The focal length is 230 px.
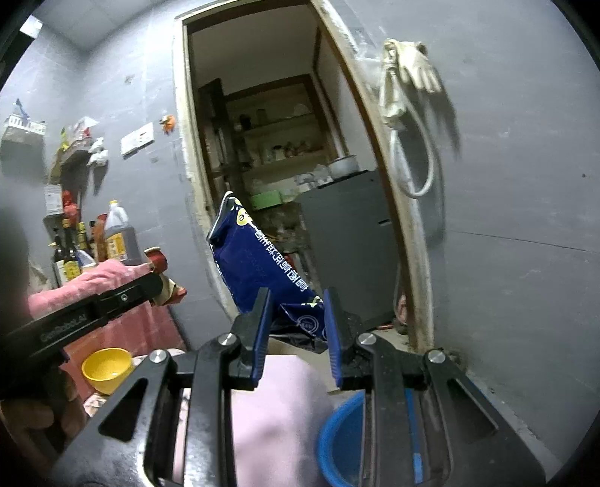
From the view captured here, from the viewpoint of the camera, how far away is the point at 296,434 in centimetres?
22.1

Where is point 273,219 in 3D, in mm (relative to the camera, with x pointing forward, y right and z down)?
(1918, -220, -203)

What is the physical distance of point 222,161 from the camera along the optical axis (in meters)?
1.547

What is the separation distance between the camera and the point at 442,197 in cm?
70.5

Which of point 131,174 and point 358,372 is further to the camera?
point 131,174

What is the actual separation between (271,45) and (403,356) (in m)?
2.043

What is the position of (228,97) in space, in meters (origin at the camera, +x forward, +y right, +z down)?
(1.864, -0.700, -1.428)

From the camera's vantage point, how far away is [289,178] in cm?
208.4

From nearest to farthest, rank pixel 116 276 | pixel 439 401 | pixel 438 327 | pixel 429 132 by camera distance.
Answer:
pixel 439 401, pixel 116 276, pixel 429 132, pixel 438 327

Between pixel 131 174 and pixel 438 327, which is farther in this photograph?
pixel 438 327

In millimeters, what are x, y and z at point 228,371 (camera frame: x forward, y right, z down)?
(68, -24, 44)

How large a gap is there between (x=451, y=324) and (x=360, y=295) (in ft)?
1.703

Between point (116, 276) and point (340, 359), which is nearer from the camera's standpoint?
point (340, 359)

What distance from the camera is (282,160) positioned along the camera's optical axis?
1.991m

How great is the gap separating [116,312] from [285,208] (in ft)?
6.054

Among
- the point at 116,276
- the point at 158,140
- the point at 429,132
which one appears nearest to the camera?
the point at 116,276

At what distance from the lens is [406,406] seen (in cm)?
4.8

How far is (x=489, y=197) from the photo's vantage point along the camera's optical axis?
0.466m

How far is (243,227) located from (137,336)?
0.639m

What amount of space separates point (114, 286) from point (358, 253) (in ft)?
3.474

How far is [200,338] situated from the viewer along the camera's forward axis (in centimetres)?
79.5

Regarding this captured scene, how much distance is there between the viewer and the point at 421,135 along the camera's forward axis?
679mm

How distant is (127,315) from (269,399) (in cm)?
49.1
